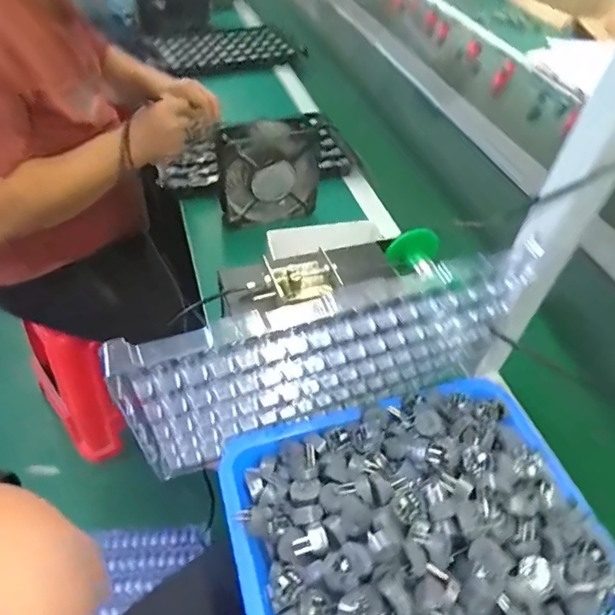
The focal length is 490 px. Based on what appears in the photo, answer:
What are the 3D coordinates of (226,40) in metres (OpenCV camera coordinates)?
(-0.224, -0.734, 1.340)

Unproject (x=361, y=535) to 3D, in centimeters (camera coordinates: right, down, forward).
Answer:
(4.7, 19.8, 42.4)

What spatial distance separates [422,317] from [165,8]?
1322 mm

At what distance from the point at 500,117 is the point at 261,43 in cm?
85.7

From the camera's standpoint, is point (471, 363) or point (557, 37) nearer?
point (471, 363)

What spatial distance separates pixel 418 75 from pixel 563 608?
159.7 centimetres

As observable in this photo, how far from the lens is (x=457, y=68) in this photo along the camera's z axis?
1628mm

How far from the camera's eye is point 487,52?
4.906 feet

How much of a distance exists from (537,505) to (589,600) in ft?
0.283

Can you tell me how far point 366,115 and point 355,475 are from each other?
1.305m

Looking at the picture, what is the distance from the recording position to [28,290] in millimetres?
897

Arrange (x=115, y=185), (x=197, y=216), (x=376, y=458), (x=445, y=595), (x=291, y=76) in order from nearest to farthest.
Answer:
(x=445, y=595) → (x=376, y=458) → (x=115, y=185) → (x=197, y=216) → (x=291, y=76)

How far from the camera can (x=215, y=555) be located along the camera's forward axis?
655 mm

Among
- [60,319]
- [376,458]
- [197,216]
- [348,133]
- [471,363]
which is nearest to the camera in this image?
[376,458]

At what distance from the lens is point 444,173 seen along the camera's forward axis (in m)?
1.894

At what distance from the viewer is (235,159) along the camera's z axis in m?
0.710

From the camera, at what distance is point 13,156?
70.8 cm

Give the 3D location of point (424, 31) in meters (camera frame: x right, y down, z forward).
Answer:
(0.410, -0.968, 1.705)

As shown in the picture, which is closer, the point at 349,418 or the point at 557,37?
the point at 349,418

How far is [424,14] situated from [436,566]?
187.1cm

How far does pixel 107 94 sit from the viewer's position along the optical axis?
0.995 m

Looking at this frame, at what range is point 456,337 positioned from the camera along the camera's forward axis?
0.511m
